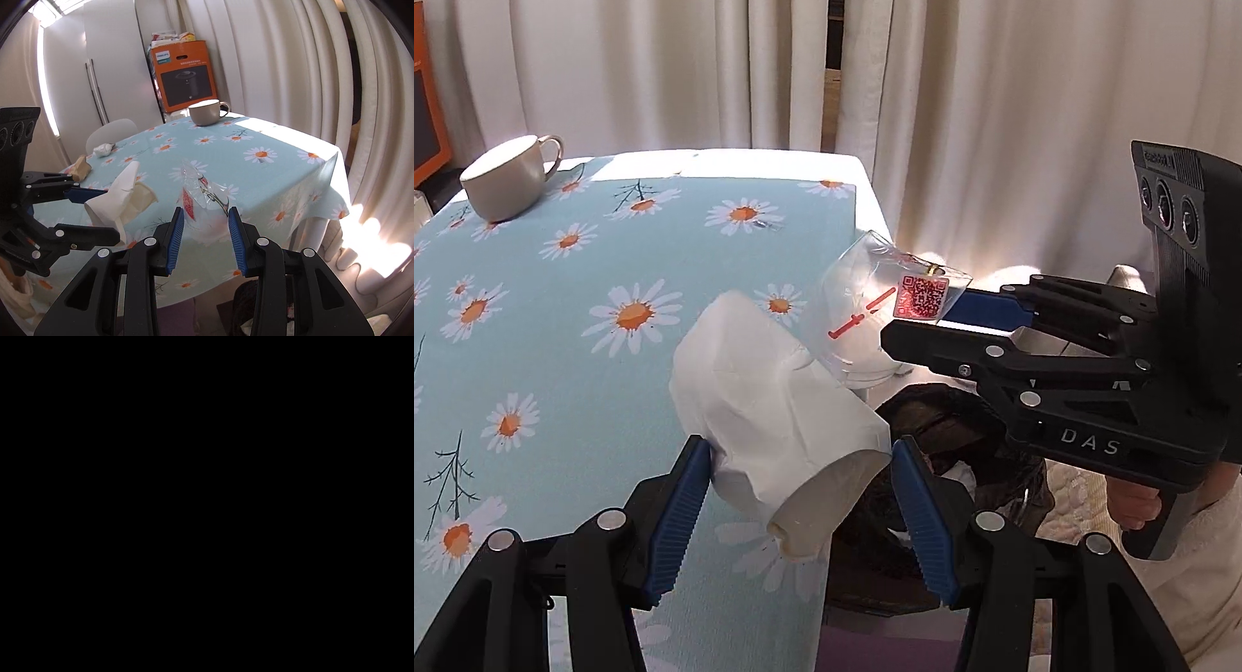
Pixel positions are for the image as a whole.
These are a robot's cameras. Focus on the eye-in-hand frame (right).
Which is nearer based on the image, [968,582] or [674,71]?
[968,582]

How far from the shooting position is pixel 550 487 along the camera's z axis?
14.5cm

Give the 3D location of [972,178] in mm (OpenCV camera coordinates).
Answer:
(310, -333, 752)

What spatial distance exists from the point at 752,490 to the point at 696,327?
0.055 m

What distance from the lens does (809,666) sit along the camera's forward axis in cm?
11.1

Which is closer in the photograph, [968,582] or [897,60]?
[968,582]

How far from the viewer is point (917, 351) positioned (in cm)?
15.8

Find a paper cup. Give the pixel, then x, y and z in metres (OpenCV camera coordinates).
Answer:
(781, 416), at (-0.012, 0.022, 0.106)

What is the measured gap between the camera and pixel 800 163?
387mm

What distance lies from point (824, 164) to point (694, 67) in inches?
18.29

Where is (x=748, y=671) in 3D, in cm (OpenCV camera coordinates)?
(-2.7, 12.5, 10.6)

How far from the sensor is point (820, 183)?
0.357 metres

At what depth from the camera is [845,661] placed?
280mm

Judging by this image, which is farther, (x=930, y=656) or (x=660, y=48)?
(x=660, y=48)

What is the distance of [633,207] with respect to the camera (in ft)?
1.039

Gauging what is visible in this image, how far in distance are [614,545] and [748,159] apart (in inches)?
16.00

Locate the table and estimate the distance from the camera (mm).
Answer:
[556, 287], 238 mm

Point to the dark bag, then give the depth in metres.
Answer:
[935,435], 0.573 metres

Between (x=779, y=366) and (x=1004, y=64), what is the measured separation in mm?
789

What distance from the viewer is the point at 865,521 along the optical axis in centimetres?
39.3
